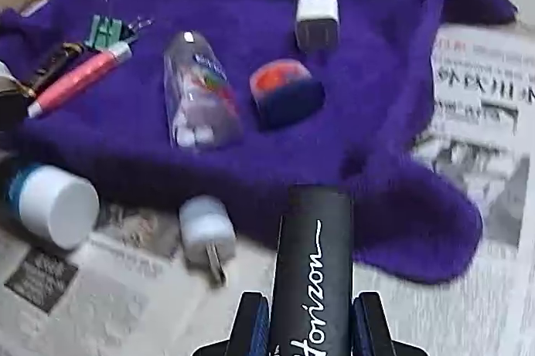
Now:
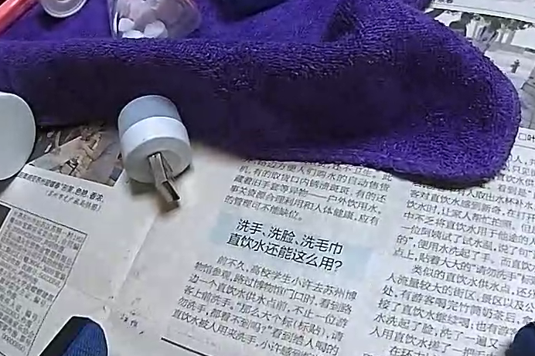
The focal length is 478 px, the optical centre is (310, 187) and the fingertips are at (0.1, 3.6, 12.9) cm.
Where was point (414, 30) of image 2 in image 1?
[406, 175]
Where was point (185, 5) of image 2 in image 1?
[229, 114]
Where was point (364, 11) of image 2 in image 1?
[370, 160]
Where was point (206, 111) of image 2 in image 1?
[247, 211]
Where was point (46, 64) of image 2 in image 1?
[116, 160]
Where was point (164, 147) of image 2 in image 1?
[218, 241]
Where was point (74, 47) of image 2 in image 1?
[144, 153]
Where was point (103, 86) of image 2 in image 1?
[164, 182]
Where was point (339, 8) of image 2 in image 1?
[352, 149]
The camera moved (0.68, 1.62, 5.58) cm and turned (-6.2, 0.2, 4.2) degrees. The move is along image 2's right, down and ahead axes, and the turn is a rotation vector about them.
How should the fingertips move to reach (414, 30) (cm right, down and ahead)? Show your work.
Same point in image 1: (406, 175)
Lens distortion: too large to triangulate
Depth ≈ 12.6 cm
Right of the camera ≈ 2.9 cm
Down from the camera ≈ -4.4 cm
From the fingertips = (right, down, depth) - fingertips = (2.9, -4.4, 12.6) - (0.1, 3.6, 12.9) = (2.8, -8.0, -0.3) cm
Between the fingers? no
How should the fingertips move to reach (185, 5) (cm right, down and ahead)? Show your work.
Same point in image 1: (229, 114)
Lens distortion: too large to triangulate
Depth ≈ 18.1 cm
Right of the camera ≈ -5.1 cm
Down from the camera ≈ -7.5 cm
From the fingertips = (right, down, depth) - fingertips = (-5.1, -7.5, 18.1) - (0.1, 3.6, 12.9) = (-5.2, -11.1, 5.2) cm
Between the fingers? no
